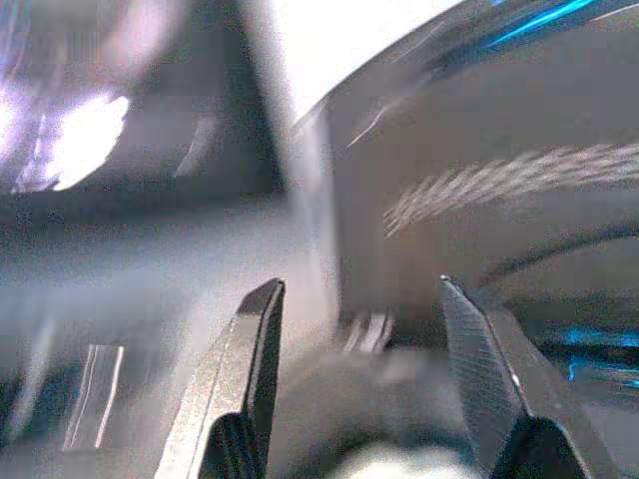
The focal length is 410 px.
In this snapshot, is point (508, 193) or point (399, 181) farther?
point (399, 181)

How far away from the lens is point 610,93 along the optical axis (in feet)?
0.89

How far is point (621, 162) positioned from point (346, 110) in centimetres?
24.5

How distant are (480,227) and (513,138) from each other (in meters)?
0.08

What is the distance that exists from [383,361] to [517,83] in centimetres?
27.2

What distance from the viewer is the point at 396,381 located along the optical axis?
1.273 feet

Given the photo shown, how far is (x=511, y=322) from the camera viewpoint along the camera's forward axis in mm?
85

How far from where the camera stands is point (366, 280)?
1.419ft

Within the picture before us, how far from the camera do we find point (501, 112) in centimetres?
32.0

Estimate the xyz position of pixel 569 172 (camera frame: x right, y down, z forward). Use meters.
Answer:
(0.185, -0.047, 0.297)

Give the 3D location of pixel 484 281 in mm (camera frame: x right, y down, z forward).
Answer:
(145, 41, 355)

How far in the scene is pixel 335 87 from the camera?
437mm

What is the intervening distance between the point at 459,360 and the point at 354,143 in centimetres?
34.2

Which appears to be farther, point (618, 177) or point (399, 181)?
point (399, 181)

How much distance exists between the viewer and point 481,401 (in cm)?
8.3

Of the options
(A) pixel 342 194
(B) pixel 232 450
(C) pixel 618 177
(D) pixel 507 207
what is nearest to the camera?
(B) pixel 232 450

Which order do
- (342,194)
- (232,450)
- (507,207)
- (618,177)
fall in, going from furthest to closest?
(342,194), (507,207), (618,177), (232,450)

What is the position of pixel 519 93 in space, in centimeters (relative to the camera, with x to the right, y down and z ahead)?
(15.3, -10.9, 30.8)

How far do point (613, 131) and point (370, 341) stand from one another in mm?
273

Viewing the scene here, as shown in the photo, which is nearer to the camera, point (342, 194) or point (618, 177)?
point (618, 177)

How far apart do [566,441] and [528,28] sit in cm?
32.2

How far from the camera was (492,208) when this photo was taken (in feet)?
1.11

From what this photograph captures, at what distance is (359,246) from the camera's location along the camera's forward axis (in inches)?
17.02
